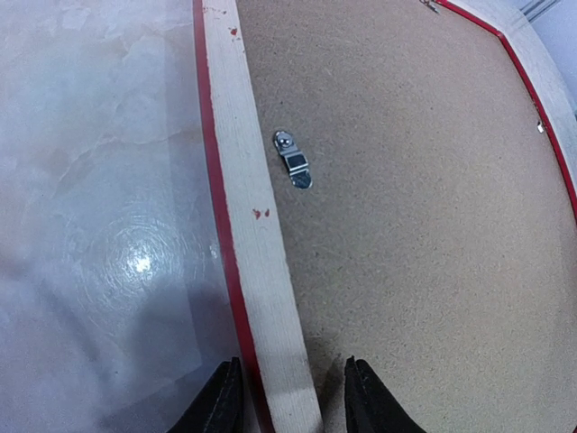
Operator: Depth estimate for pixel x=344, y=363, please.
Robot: 4.2 in
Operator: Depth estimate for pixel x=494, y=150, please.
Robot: 7.0 in
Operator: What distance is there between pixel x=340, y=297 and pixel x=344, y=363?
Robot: 1.0 in
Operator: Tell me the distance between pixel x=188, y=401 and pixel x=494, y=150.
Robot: 8.6 in
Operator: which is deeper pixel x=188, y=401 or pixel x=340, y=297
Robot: pixel x=340, y=297
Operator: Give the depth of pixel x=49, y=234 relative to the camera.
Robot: 3.4 in
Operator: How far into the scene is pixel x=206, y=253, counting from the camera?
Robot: 4.1 in
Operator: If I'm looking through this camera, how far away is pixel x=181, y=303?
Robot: 3.8 in
